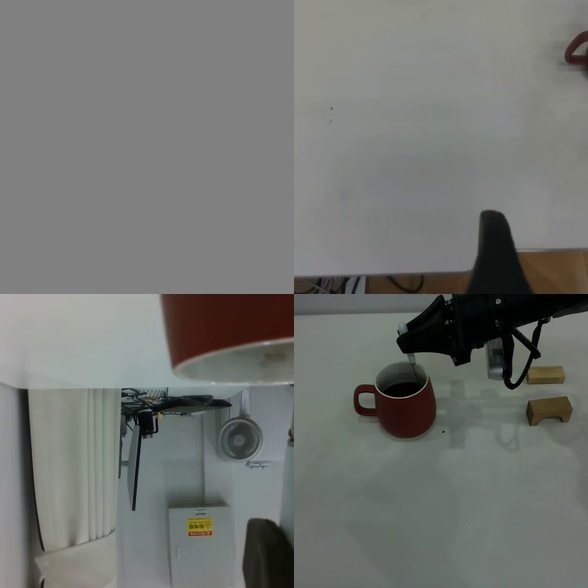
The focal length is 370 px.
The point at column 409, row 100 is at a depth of 56 cm.
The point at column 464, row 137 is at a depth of 53 cm.
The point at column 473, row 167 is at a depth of 51 cm.
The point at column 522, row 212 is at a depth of 49 cm.
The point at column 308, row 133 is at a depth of 53 cm.
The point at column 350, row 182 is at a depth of 50 cm.
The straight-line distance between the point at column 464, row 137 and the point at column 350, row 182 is 17 cm.
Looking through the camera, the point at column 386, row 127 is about 54 cm away.
